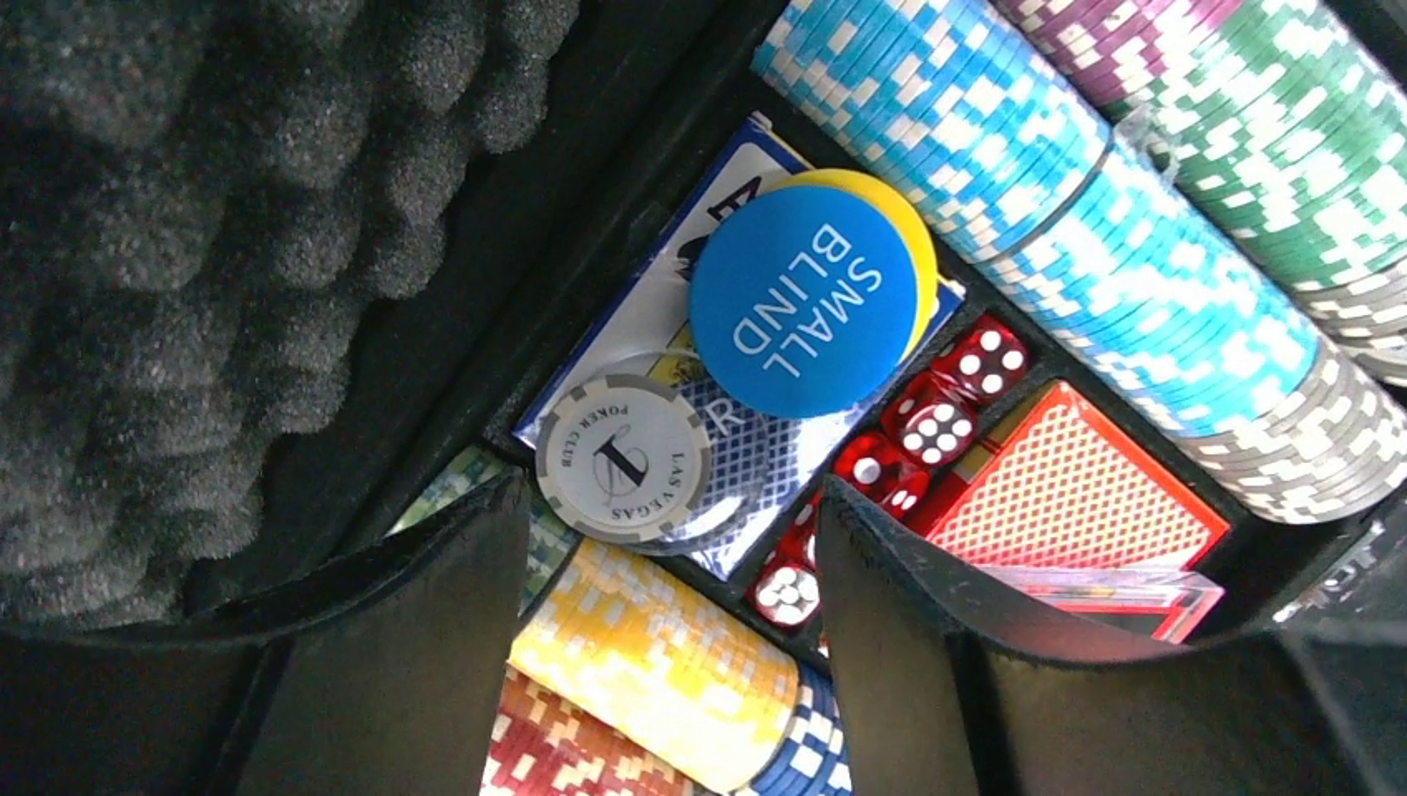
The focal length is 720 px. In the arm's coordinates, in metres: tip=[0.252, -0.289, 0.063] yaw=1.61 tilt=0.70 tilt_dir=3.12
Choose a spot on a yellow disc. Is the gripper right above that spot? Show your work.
Yellow disc: at (628, 645)
Going straight down, the gripper lands at: (671, 464)
Offset right in the image: about -0.010 m
Offset up in the image: about -0.042 m
Image right, in the arm's axes = (cos(yaw), sin(yaw)) = (cos(1.61), sin(1.61)) = (-0.039, 0.999)
Image up, in the arm's axes = (-sin(yaw), cos(yaw)) = (-0.999, -0.039)
Move = offset right * image right + offset up * image up = -0.010 * (-0.039, 0.999) + (-0.042) * (-0.999, -0.039) = (0.042, -0.008) m
Target = tip + move = (0.252, -0.289) + (0.042, -0.008) = (0.294, -0.297) m
Length of the move = sqrt(0.042^2 + (-0.008)^2) = 0.043 m
Lined up (within 0.02 m)? 0.043 >= 0.02, so no
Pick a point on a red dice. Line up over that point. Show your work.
Red dice: at (979, 365)
Going straight down, the gripper lands at: (671, 464)
Offset right in the image: about 0.074 m
Offset up in the image: about 0.023 m
Image right, in the arm's axes = (cos(yaw), sin(yaw)) = (cos(1.61), sin(1.61)) = (-0.039, 0.999)
Image up, in the arm's axes = (-sin(yaw), cos(yaw)) = (-0.999, -0.039)
Move = offset right * image right + offset up * image up = 0.074 * (-0.039, 0.999) + 0.023 * (-0.999, -0.039) = (-0.026, 0.073) m
Target = tip + move = (0.252, -0.289) + (-0.026, 0.073) = (0.226, -0.216) m
Length of the move = sqrt((-0.026)^2 + 0.073^2) = 0.077 m
Lined up already (within 0.02 m)? 0.077 >= 0.02, so no
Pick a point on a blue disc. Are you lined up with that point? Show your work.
Blue disc: at (803, 294)
Going straight down, the gripper lands at: (671, 464)
Offset right in the image: about 0.029 m
Offset up in the image: about 0.040 m
Image right, in the arm's axes = (cos(yaw), sin(yaw)) = (cos(1.61), sin(1.61)) = (-0.039, 0.999)
Image up, in the arm's axes = (-sin(yaw), cos(yaw)) = (-0.999, -0.039)
Move = offset right * image right + offset up * image up = 0.029 * (-0.039, 0.999) + 0.040 * (-0.999, -0.039) = (-0.041, 0.027) m
Target = tip + move = (0.252, -0.289) + (-0.041, 0.027) = (0.211, -0.262) m
Length of the move = sqrt((-0.041)^2 + 0.027^2) = 0.049 m
Lined up (within 0.02 m)? 0.049 >= 0.02, so no
